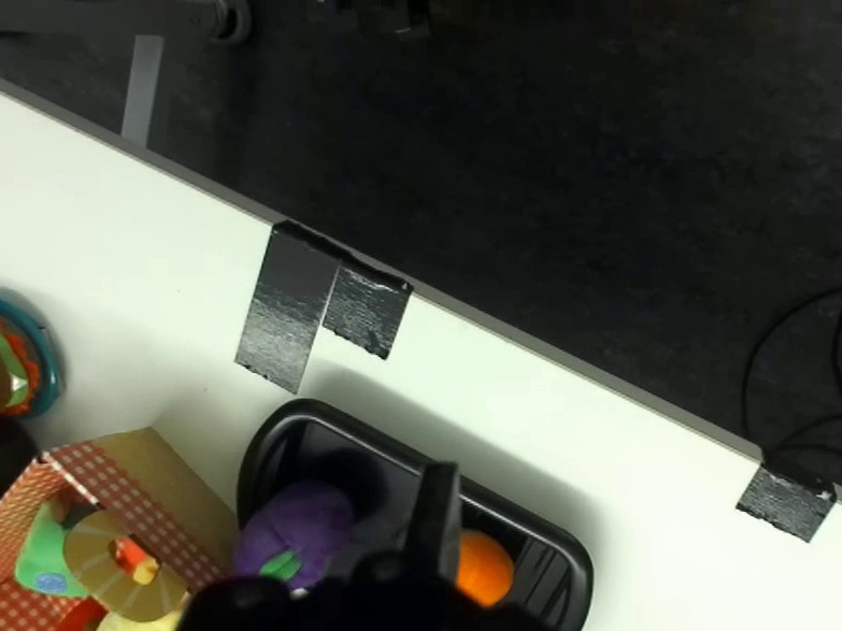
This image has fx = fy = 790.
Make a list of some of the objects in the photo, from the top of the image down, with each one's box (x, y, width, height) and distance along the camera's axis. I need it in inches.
black tape piece: [236, 223, 112, 169]; 20.2 in
black tape piece: [324, 259, 88, 100]; 20.0 in
black tape piece: [737, 461, 100, 81]; 18.9 in
purple eggplant toy: [233, 482, 122, 108]; 19.8 in

